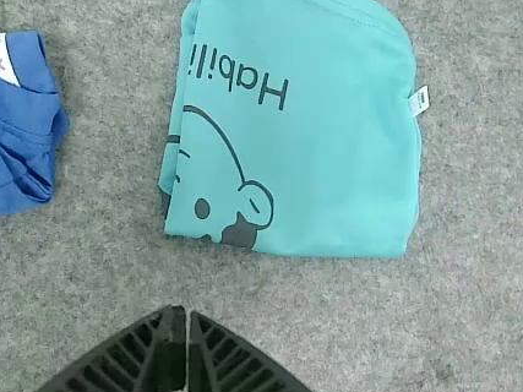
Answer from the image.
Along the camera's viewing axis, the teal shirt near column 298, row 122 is 330 millimeters out.
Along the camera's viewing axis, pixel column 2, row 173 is 264 millimeters out.
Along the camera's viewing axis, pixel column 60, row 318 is 279 millimeters out.
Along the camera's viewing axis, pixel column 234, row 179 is 309 millimeters out.
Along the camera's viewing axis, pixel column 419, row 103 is 350 millimeters out.
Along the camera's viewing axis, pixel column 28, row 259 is 279 millimeters out.
